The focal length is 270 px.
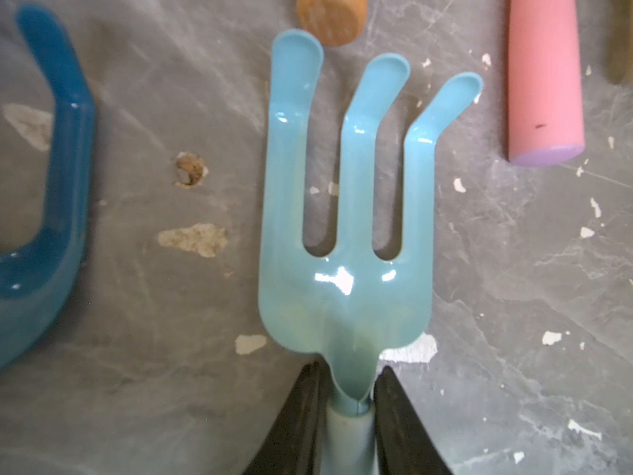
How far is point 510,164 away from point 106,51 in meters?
0.16

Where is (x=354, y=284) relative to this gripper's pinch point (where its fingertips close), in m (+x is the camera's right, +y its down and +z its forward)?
(0.005, -0.032, 0.002)

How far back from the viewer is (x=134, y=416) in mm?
91

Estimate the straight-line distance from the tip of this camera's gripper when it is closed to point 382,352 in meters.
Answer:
0.02

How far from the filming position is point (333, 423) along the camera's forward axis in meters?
0.08

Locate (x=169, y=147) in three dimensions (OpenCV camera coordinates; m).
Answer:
(-0.047, -0.027, 0.090)

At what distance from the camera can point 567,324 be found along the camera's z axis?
0.12 m

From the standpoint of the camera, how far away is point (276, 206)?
93mm

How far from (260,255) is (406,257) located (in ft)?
0.18

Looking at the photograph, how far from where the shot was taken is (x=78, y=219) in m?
0.08

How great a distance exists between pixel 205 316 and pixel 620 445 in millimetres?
220

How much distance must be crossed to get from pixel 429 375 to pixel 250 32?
0.461ft

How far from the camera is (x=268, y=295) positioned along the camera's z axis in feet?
0.31

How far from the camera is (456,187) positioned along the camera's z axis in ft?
0.36

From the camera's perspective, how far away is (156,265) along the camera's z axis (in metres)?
0.09

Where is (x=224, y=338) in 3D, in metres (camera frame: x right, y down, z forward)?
(-0.031, 0.032, 0.094)

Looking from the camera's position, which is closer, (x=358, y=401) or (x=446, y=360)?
(x=358, y=401)

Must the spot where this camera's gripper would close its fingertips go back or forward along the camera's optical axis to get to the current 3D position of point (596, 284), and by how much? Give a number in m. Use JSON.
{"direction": "forward", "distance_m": 0.029}

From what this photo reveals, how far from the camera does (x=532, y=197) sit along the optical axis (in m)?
0.12

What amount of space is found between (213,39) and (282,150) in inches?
1.59

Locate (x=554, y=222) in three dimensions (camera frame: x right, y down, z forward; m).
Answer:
(0.117, -0.007, 0.119)

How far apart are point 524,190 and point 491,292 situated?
0.05 metres

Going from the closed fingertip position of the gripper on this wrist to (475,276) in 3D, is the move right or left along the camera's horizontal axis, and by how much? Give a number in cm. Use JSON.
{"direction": "right", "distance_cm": 6.1}

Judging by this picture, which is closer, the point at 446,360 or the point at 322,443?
the point at 322,443

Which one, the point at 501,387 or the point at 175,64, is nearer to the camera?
the point at 175,64
